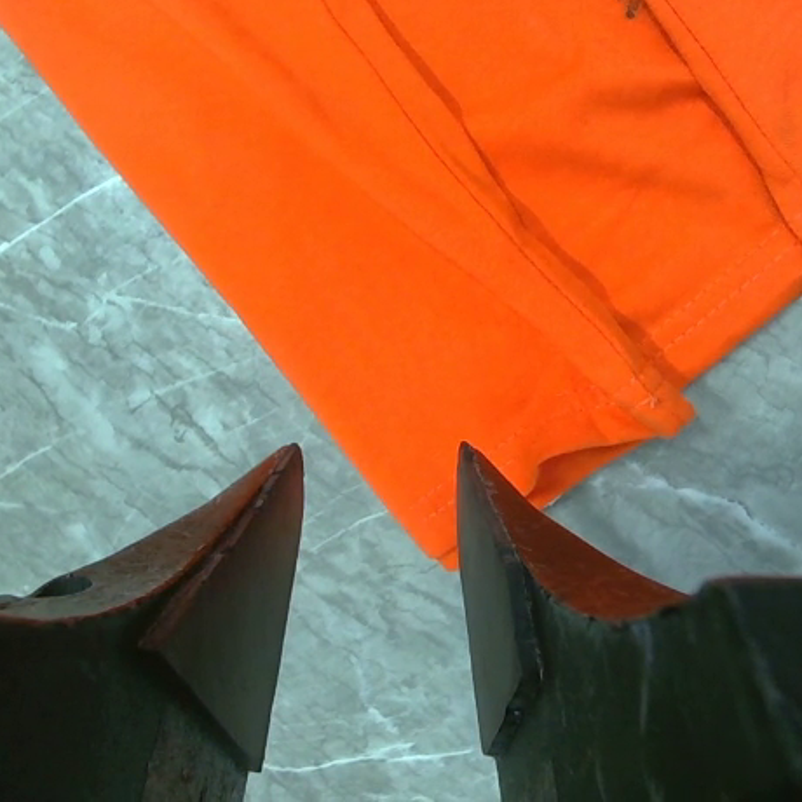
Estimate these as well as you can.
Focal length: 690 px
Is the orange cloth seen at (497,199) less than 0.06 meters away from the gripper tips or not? Nope
